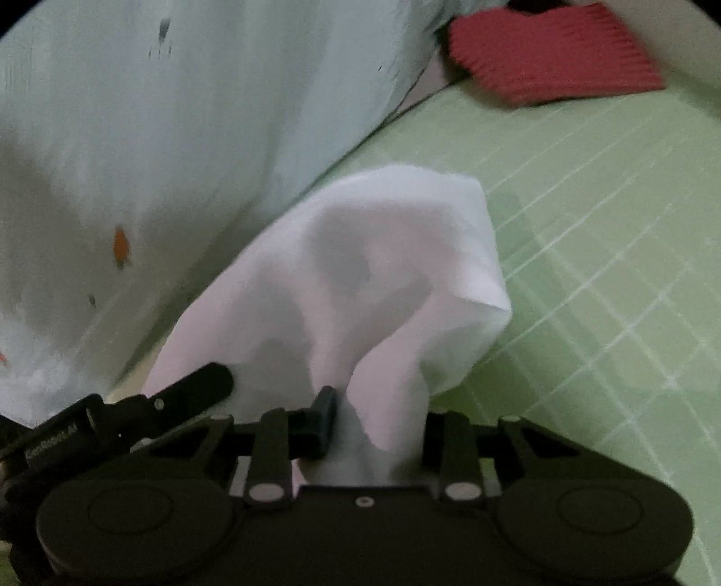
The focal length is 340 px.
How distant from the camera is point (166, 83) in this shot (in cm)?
26.9

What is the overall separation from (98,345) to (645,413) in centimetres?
69.0

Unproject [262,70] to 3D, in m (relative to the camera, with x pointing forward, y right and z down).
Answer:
(0.328, -0.133, -0.306)

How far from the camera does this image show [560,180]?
27.7 cm

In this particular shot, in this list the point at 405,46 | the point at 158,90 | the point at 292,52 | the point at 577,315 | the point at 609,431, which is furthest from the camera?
the point at 405,46

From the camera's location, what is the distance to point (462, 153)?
1.230ft

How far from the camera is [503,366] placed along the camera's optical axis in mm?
226

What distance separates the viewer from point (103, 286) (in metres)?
0.38

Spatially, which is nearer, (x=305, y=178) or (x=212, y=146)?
(x=212, y=146)

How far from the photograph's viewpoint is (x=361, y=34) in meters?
0.35

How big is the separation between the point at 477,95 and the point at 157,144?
463mm

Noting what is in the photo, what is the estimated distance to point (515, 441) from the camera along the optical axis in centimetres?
7.5

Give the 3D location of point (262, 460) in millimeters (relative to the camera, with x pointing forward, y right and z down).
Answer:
(67, -23, 32)

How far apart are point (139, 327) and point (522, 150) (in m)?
0.61

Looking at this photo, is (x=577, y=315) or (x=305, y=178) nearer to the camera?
(x=577, y=315)

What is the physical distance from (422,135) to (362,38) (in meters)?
0.17

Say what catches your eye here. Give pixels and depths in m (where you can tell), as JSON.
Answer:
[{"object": "white cloth", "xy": [361, 280]}, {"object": "green mat", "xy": [609, 271], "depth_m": 0.210}, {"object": "red cloth", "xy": [554, 59], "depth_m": 0.304}]

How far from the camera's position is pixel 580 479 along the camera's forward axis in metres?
0.05
